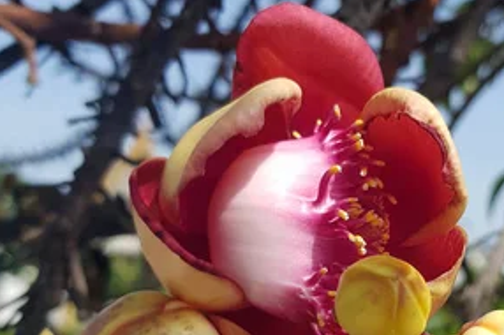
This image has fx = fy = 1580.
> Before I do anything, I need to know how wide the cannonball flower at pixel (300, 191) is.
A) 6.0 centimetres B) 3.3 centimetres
A)
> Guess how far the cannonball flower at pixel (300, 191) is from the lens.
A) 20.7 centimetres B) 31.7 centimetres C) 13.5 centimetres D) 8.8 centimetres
B)
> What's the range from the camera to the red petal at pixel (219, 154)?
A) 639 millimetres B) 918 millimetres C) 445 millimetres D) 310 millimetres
D)
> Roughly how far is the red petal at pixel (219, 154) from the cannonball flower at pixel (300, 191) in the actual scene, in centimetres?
1.8 centimetres
